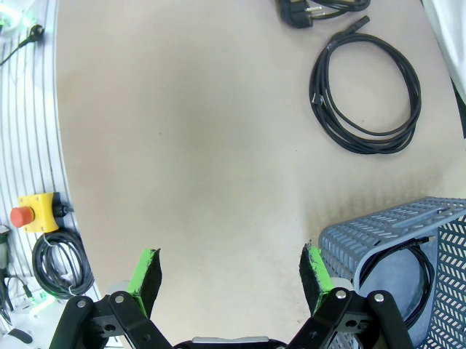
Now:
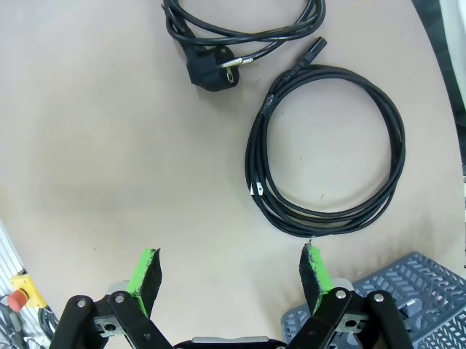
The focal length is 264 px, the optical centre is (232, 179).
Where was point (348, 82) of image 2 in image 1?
[381, 49]
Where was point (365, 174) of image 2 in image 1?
[393, 115]
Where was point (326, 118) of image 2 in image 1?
[367, 68]
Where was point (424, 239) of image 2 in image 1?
[438, 188]
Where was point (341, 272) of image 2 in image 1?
[374, 196]
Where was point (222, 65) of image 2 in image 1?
[306, 9]
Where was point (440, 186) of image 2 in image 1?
[447, 144]
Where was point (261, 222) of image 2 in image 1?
[316, 130]
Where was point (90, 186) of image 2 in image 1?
[177, 76]
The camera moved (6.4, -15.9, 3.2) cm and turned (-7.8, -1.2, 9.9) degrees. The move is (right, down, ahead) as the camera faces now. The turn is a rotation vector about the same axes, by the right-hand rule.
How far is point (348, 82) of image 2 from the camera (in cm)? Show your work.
Match in image 1: (381, 49)
Lens distortion: too large to triangulate
Estimated depth: about 23.2 cm
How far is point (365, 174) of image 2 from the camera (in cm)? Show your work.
Match in image 1: (393, 115)
Lens distortion: too large to triangulate
Estimated depth: about 25.0 cm
